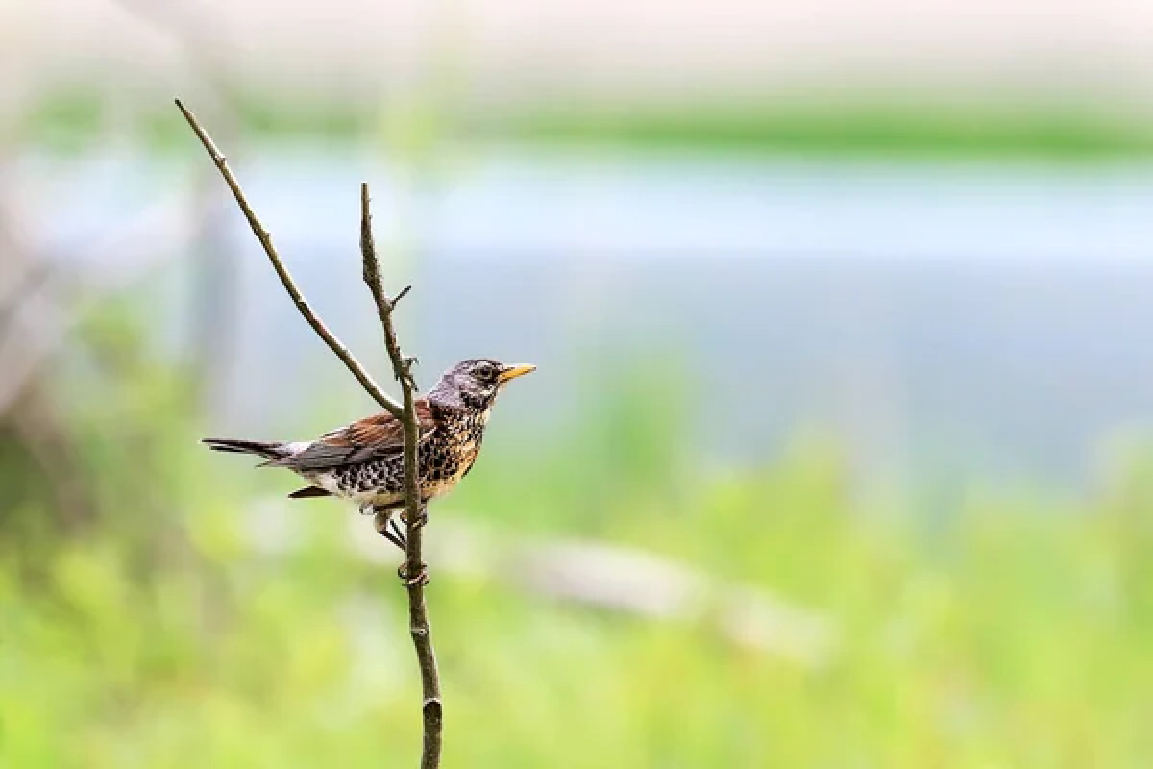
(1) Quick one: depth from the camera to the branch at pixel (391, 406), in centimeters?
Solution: About 154.8 centimeters.
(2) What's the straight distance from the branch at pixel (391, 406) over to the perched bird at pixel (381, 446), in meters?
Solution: About 0.231 meters.
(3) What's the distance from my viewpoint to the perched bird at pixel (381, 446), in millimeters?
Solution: About 1776 millimeters.
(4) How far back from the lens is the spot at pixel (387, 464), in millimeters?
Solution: About 1753 millimeters.
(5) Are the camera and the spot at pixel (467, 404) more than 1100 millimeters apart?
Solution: Yes.
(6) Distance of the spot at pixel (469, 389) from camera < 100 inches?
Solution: Yes.
